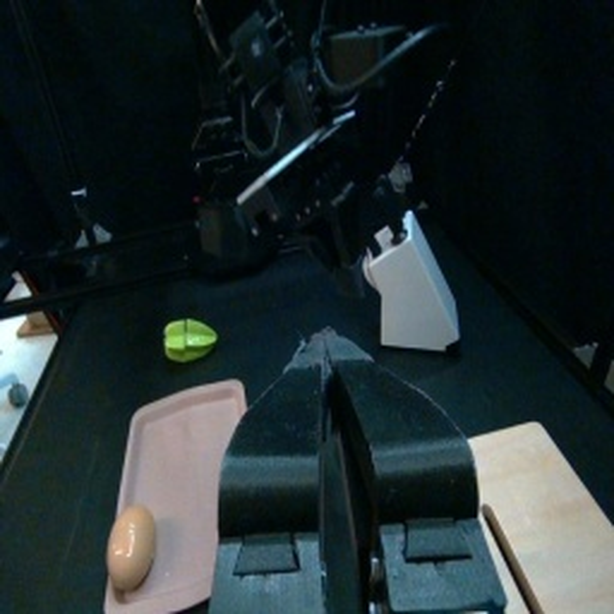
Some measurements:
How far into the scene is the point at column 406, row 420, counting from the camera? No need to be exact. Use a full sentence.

The camera is separated from the point at column 406, row 420 by 9 cm.

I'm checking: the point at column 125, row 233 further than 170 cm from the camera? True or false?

False

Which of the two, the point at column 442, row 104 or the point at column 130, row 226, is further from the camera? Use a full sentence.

From the camera's viewpoint, the farther of the point at column 442, row 104 and the point at column 130, row 226 is the point at column 130, row 226.

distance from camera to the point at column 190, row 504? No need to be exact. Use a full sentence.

The z-distance from the camera to the point at column 190, row 504 is 41 cm.

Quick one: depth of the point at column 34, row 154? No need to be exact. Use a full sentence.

Relative to the camera, the point at column 34, row 154 sits at a depth of 78 cm.

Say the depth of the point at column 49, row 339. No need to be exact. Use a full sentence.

The estimated depth of the point at column 49, row 339 from the camera is 199 cm.

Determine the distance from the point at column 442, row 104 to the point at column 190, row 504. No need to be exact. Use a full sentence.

The distance from the point at column 442, row 104 to the point at column 190, row 504 is 69 cm.

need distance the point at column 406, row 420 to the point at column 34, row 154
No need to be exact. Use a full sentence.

The distance from the point at column 406, row 420 to the point at column 34, row 154 is 95 cm.

